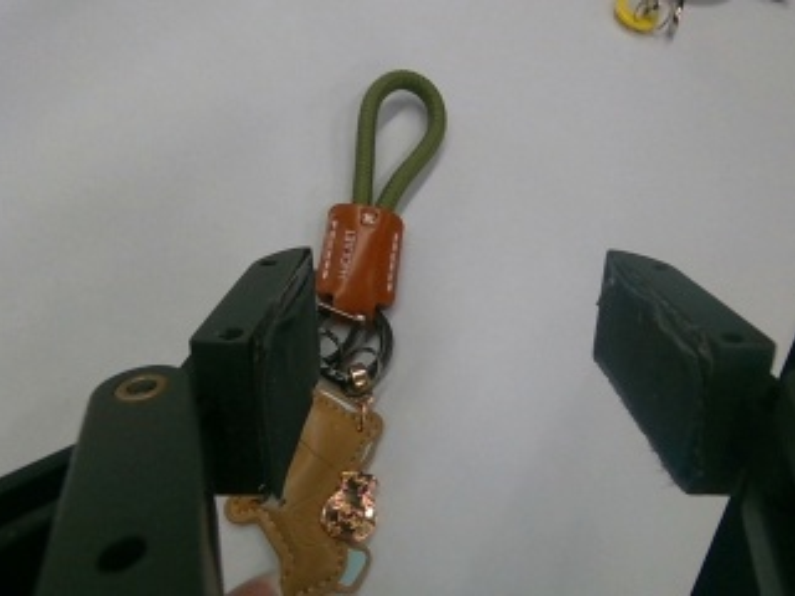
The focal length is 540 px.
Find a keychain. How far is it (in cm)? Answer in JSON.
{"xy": [316, 525], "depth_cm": 14.7}
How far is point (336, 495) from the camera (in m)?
0.151
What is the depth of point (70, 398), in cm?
15.0
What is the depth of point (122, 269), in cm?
16.7
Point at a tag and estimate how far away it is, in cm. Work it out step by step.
Position in the image: (356, 274)
Edge pixels: (324, 255), (398, 267)
Size in the image = √((398 - 324)² + (267 - 255)²) = 75 px
True size ≈ 2.4 cm
Distance from the camera = focal length · true size / size in the image = 540 · 2.4 / 75 = 17.3 cm
